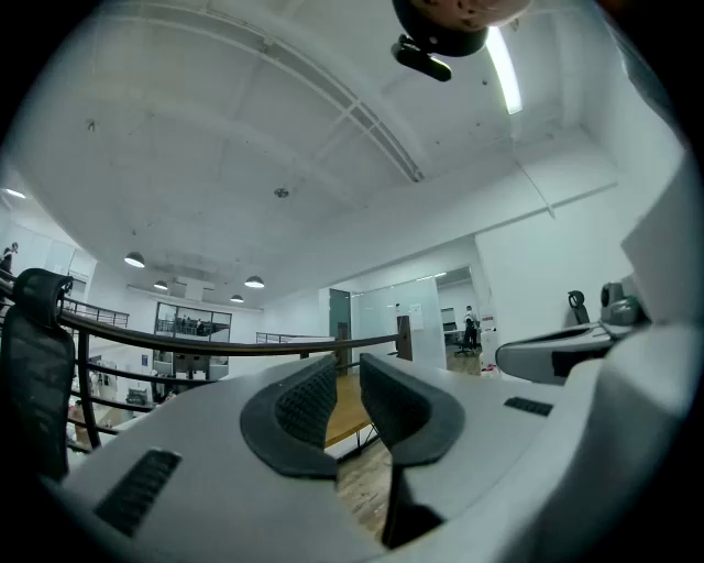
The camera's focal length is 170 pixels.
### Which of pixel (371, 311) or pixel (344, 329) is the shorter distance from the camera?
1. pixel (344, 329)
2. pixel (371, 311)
1

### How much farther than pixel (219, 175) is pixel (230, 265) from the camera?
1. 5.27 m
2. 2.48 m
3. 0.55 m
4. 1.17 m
2

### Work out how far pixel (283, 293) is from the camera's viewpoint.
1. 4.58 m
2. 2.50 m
1

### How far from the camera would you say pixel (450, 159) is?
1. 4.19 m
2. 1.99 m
2

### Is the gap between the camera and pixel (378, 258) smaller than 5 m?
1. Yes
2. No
1

